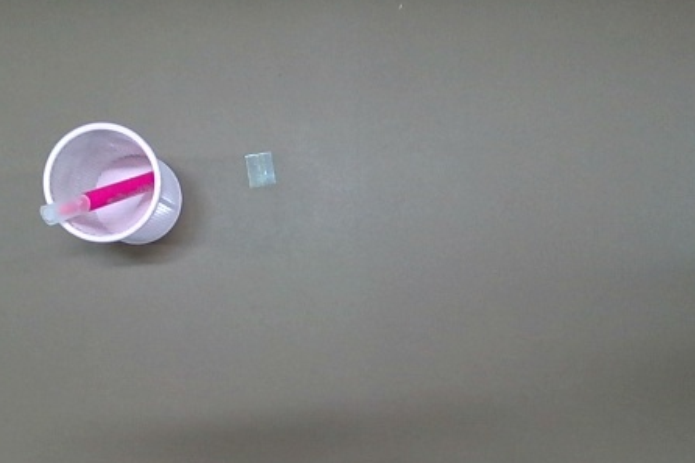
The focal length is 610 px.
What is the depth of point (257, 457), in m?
0.561
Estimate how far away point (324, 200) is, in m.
0.544
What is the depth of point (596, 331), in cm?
54.4
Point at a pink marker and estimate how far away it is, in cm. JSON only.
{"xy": [64, 209], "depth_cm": 45.5}
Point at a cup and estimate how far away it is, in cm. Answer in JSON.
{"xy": [95, 155], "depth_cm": 48.7}
